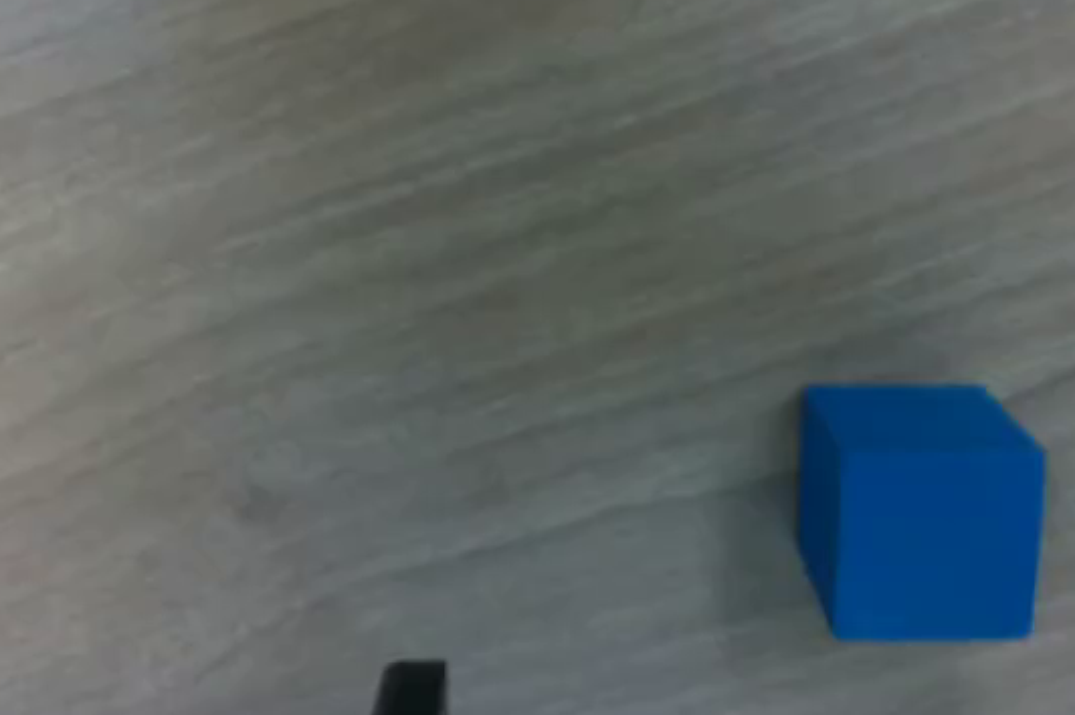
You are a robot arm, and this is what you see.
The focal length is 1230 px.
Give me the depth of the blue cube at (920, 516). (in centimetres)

15.5

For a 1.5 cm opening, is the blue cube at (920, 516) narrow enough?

No.

